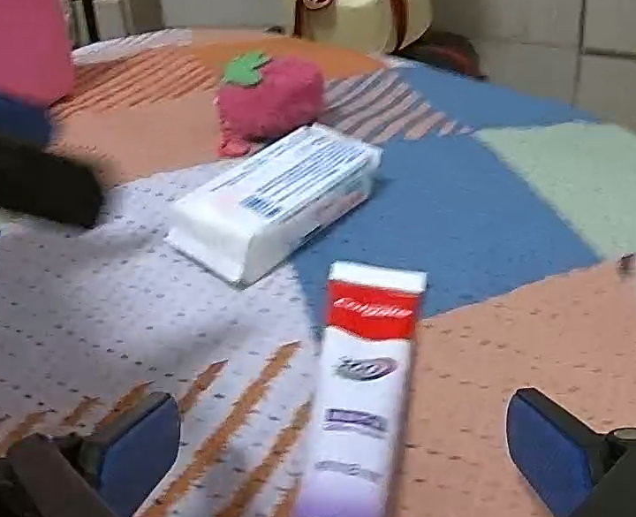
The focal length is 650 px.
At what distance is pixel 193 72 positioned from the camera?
0.44 metres

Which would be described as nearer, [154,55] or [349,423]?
[349,423]

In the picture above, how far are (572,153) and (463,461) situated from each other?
0.21 meters

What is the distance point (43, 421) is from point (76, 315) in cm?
5.1

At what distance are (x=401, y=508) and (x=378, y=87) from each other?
0.30 metres

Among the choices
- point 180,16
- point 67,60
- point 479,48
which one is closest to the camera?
point 67,60

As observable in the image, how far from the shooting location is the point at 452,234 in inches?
10.46

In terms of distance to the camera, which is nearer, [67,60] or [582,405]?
[582,405]

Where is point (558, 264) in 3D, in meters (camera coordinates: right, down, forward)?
(0.094, 0.003, 0.247)

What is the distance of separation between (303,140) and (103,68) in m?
0.25

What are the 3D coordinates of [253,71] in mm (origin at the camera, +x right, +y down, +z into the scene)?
(-33, -94, 322)

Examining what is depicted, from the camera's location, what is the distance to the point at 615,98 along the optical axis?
3.021ft

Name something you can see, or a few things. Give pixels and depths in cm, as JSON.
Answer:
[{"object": "strawberry", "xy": [268, 99], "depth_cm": 31.5}, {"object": "tissue pack", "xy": [276, 201], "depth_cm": 25.2}, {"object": "toothpaste tube", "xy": [360, 408], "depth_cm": 17.8}]

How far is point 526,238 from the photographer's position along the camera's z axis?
10.34 inches

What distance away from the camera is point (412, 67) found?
0.45 meters

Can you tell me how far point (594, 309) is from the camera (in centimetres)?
22.5

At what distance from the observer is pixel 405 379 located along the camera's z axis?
0.20 metres

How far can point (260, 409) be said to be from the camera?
0.20m
